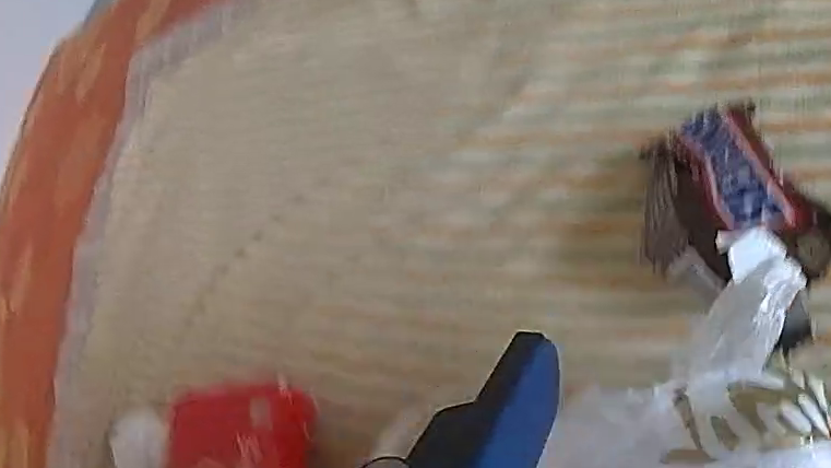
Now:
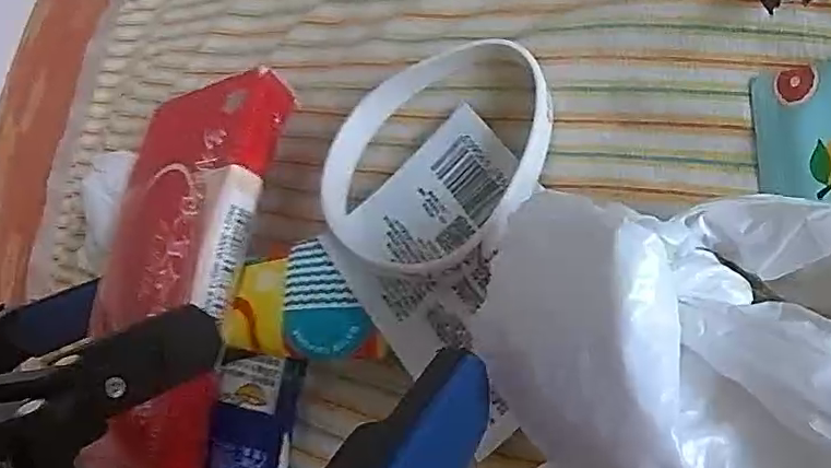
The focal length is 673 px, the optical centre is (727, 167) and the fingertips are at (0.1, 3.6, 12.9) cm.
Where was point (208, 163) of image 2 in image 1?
out of view
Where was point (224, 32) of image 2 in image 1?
[226, 293]
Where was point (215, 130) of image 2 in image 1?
[247, 436]
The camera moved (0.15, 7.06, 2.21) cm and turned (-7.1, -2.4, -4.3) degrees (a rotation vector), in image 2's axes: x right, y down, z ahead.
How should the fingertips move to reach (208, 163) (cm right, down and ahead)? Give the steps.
Same point in image 1: out of view, so can't triangulate
Depth by eye ≈ 16.6 cm
Right of the camera ≈ -16.4 cm
Down from the camera ≈ -0.1 cm
Offset = (right, down, depth) - fingertips = (-16.4, -0.1, 16.6) - (0.1, 3.6, 12.9) = (-16.5, -3.7, 3.7) cm
Between the fingers? no
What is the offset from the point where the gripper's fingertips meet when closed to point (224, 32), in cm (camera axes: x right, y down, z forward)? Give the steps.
Same point in image 1: (226, 293)
Lens distortion: too large to triangulate
Depth by eye ≈ 23.4 cm
Right of the camera ≈ -22.4 cm
Down from the camera ≈ -6.0 cm
Offset = (right, down, depth) - fingertips = (-22.4, -6.0, 23.4) - (0.1, 3.6, 12.9) = (-22.5, -9.6, 10.5) cm
Between the fingers? no
